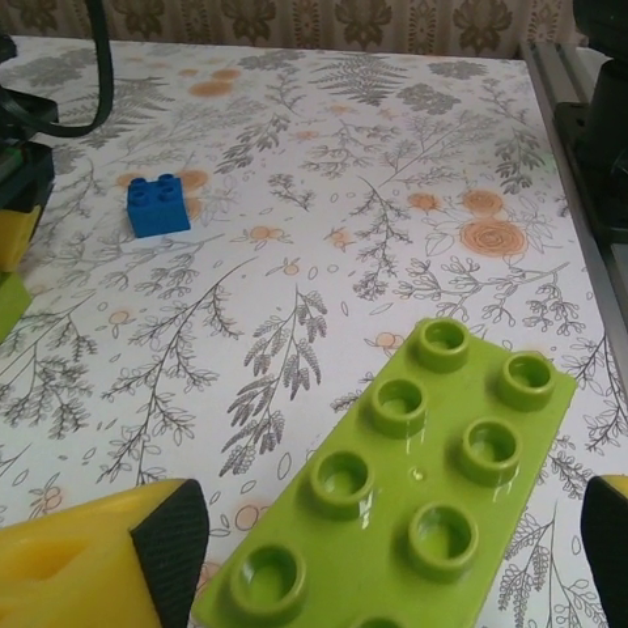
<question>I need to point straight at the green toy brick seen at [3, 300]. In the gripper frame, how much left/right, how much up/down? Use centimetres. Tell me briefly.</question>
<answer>You'd move 18.2 cm left and 2.6 cm down.</answer>
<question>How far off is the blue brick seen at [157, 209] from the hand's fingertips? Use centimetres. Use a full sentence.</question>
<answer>The straight-line distance between the gripper tips and the blue brick seen at [157, 209] is 25.7 cm.</answer>
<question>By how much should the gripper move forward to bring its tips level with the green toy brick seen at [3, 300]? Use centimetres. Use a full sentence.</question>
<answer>In the gripper's forward direction, the gap from the tips to the green toy brick seen at [3, 300] measures 14.7 cm.</answer>
